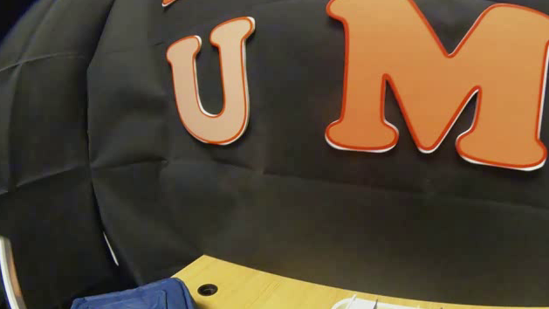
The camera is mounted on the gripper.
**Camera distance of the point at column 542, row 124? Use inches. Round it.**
It's roughly 10 in from the lens.

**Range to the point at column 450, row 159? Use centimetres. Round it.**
Around 36 cm.

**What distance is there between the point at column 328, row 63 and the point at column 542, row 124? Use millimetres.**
Approximately 351 mm.

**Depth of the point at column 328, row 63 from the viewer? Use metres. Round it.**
Roughly 0.43 m.

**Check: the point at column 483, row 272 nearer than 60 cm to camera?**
Yes

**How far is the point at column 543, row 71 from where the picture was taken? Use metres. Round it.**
It's roughly 0.24 m from the lens.

